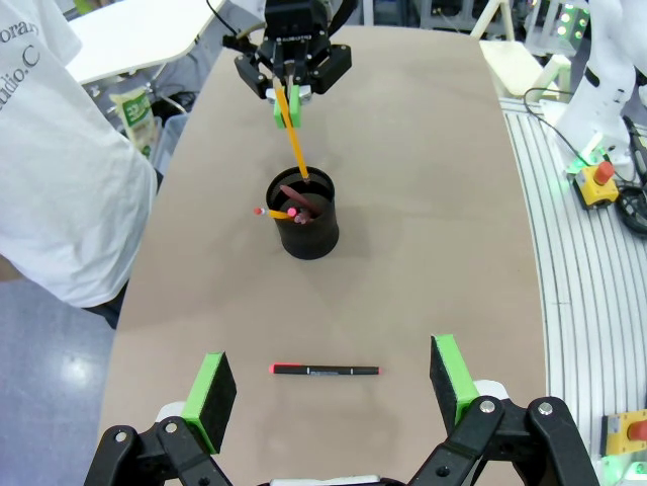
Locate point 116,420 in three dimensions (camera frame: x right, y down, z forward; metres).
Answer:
(-0.294, 0.238, 0.418)

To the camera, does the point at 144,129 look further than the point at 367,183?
Yes

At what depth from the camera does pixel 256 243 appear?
1.709ft

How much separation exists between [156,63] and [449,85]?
712 millimetres

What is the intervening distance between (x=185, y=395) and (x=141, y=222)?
383mm

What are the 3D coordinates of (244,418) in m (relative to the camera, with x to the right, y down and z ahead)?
(-0.101, 0.207, 0.414)

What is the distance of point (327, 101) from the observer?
0.64 metres

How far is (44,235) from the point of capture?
0.47 metres

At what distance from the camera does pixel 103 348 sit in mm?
1426

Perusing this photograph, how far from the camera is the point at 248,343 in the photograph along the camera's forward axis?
45.7 centimetres

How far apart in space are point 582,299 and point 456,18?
2317 mm

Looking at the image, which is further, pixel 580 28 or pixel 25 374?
pixel 580 28

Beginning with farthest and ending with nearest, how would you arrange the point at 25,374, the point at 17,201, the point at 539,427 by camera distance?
the point at 25,374 > the point at 17,201 > the point at 539,427

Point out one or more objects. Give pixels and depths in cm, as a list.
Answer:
- reddish pen (295,195): 42.9 cm
- yellow pencil (275,214): 41.1 cm

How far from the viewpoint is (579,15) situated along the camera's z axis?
1.84 m

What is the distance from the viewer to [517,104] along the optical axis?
0.79 metres

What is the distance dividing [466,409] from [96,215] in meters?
0.64

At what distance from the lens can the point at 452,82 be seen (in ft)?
2.12
